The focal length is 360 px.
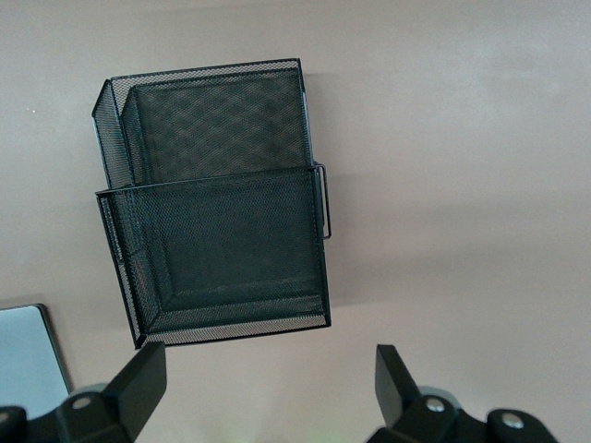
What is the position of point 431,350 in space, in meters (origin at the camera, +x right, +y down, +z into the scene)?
(0.237, 0.225, 0.629)

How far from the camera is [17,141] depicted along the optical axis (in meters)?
0.524

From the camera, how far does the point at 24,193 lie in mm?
540

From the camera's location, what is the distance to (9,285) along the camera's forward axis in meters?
0.571

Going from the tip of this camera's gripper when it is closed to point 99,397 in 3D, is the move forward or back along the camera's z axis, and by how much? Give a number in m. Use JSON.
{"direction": "back", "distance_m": 0.053}

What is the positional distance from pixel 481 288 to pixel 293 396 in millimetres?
380

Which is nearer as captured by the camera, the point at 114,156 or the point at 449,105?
the point at 114,156

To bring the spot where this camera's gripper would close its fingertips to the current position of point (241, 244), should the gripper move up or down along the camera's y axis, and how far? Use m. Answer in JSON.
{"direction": "up", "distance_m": 0.026}

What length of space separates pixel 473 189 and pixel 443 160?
0.070 m

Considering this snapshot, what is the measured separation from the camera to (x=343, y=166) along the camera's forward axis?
55.3 centimetres

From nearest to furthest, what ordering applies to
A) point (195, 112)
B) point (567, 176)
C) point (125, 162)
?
point (125, 162)
point (195, 112)
point (567, 176)

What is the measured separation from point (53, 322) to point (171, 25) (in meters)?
0.507

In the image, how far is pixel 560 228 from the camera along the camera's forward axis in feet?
1.931

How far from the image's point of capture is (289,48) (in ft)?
1.683

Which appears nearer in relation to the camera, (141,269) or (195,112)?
(141,269)

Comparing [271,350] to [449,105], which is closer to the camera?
[449,105]

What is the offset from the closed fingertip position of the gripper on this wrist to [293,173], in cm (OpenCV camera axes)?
(0.5, -11.9, 26.5)

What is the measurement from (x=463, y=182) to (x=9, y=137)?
691 mm

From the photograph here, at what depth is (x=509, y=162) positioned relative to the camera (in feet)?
1.842

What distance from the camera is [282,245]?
1.862ft

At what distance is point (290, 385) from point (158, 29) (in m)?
0.607

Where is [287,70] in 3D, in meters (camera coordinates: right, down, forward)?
(-0.015, -0.221, 0.517)

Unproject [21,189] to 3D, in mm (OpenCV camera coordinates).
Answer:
(-421, -51, 539)

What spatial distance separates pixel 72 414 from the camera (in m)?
0.101

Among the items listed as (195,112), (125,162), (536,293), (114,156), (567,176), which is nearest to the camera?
(114,156)

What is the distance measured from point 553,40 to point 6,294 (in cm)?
93.7

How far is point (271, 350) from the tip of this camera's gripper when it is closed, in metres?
0.481
